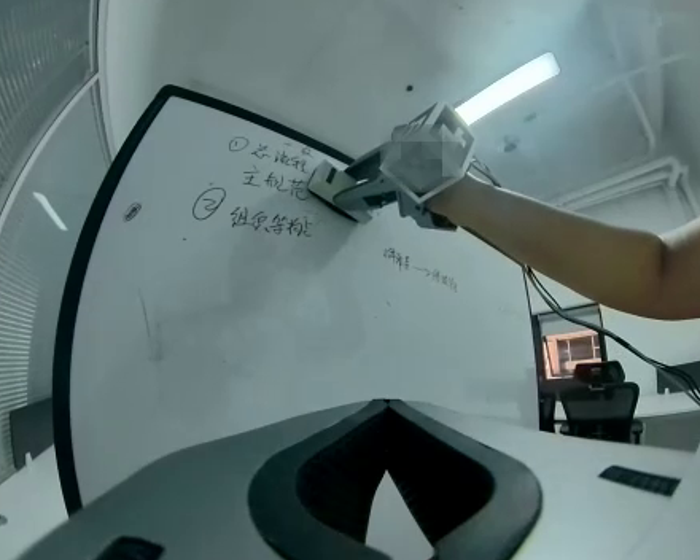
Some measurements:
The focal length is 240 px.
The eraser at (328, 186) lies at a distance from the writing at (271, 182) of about 8 centimeters.
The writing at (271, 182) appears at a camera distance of 33 centimeters.
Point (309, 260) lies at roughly 34 centimeters from the camera.
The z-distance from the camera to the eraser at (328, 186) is 34 centimeters.
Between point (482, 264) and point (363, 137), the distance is 259 centimeters.
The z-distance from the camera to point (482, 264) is 64 centimeters.
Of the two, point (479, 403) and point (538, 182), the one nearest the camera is point (479, 403).
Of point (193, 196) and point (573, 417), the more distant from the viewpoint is point (573, 417).
